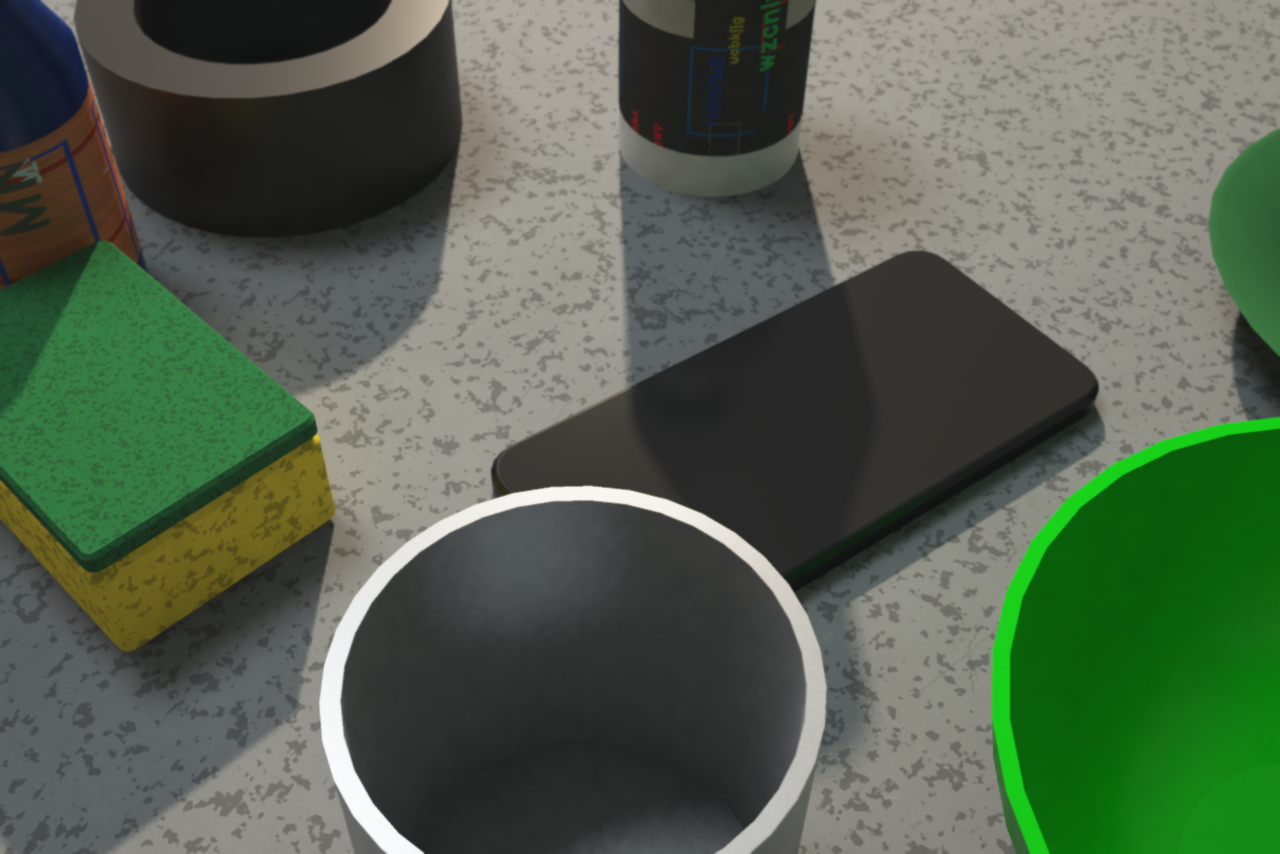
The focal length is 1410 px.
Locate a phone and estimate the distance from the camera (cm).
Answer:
[826,416], 35.7 cm

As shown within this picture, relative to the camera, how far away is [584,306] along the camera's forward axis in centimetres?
39.6

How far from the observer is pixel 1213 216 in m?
0.40

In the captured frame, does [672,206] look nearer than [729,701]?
No

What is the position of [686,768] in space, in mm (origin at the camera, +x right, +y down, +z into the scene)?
(10, 71, 291)

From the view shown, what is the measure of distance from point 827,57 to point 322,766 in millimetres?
307

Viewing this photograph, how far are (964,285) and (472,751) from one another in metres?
0.20

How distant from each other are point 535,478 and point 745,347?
0.234 ft

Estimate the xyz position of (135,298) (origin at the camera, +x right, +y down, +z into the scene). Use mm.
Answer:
(-123, -31, 343)

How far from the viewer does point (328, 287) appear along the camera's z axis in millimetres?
400

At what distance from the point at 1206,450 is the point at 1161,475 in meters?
0.01

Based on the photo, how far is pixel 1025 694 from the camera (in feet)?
0.87

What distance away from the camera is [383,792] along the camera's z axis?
251mm

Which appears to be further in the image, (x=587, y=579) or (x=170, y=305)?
(x=170, y=305)

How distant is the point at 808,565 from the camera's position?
325 mm

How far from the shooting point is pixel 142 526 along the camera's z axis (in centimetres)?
29.4

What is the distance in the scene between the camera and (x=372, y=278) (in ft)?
1.32

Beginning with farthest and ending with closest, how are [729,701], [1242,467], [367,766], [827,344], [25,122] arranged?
[827,344], [25,122], [1242,467], [729,701], [367,766]
